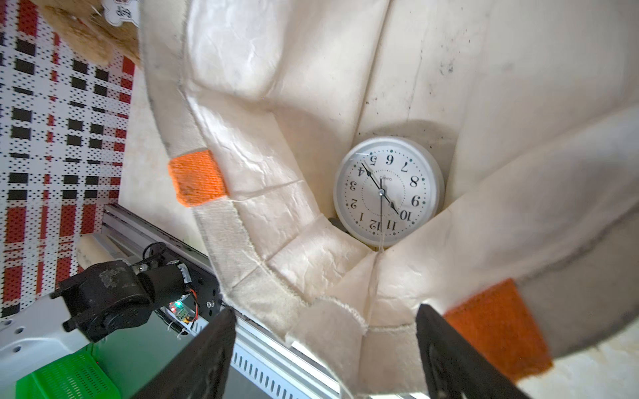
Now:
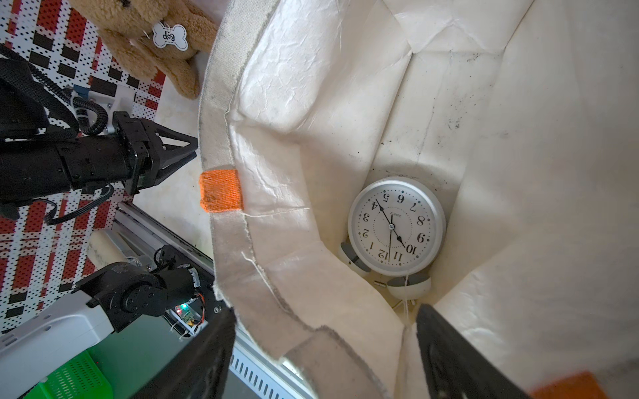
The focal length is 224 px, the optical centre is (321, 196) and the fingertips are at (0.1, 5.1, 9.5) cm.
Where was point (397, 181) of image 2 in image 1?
[384, 140]
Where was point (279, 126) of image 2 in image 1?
[246, 94]
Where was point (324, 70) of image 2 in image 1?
[285, 11]
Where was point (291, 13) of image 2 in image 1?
out of view
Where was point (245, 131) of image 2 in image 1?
[208, 102]
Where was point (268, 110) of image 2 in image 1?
[228, 74]
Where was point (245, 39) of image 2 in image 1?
out of view
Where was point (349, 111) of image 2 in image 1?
[325, 68]
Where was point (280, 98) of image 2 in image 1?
[239, 57]
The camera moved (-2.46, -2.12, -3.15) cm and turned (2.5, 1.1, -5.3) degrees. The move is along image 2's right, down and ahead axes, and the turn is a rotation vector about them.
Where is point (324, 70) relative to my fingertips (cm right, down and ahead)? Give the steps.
Same point in image 1: (285, 11)
Lens distortion: small
Without the rotation = (285, 11) rotated by (-2.5, -1.1, 5.3) degrees = (298, 24)
Disparity in y = 24 - 70 = -46 px
Pixels from centre = 24 - 196 = -172 px
Depth = (focal length * move down - pixels from centre * move ahead) / disparity = (224 * (-2.12) - (-172) * (-3.15)) / (-46) = (-474.88 - 541.8) / (-46) = -1016.68 / (-46) = 22.1 cm
Right of the camera: about 0.3 cm
Down from the camera: about -11.6 cm
Offset = (right, down, depth) - fingertips = (0.3, -11.6, 22.1) - (0.1, 5.1, 9.5) = (0.2, -16.7, 12.6) cm
Would the fingertips close on that exact spot? no
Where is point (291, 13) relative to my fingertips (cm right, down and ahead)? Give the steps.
Same point in image 1: out of view, so can't triangulate
Depth by eye: about 17.2 cm
Right of the camera: about -2.3 cm
Down from the camera: about -13.2 cm
Offset = (right, down, depth) - fingertips = (-2.3, -13.2, 17.2) - (0.1, 5.1, 9.5) = (-2.4, -18.3, 7.7) cm
Would the fingertips close on that exact spot? no
